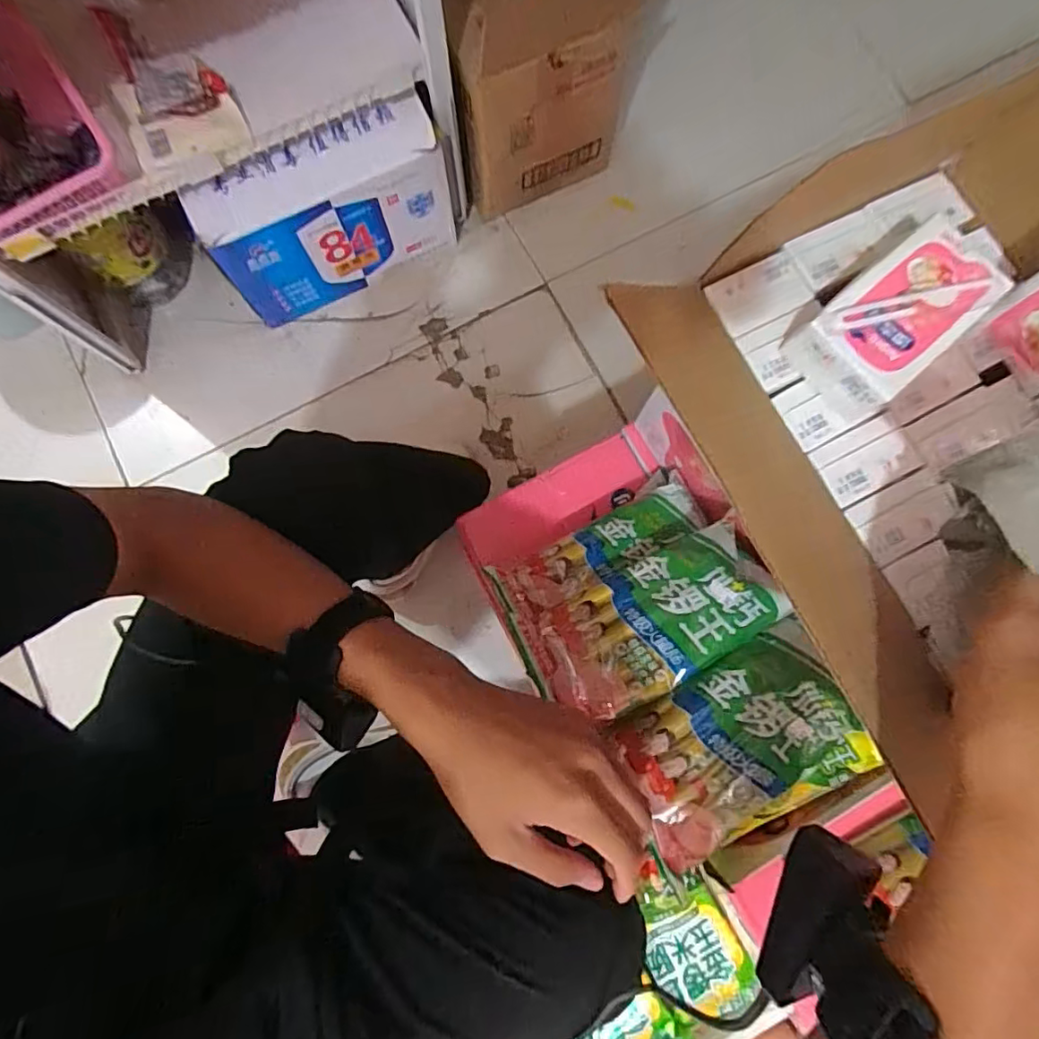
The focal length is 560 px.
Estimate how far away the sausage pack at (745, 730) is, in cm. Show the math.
Edges: (644, 793), (840, 689)
Real size ≈ 15.7 cm
Apparent size = √((840 - 644)² + (793 - 689)²) = 222 px
Distance from the camera = focal length · real size / apparent size = 560 · 15.7 / 222 = 39.6 cm
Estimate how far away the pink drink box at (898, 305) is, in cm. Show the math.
Edges: (809, 382), (967, 236)
Real size ≈ 13.3 cm
Apparent size = √((967 - 809)² + (382 - 236)²) = 215 px
Distance from the camera = focal length · real size / apparent size = 560 · 13.3 / 215 = 34.6 cm
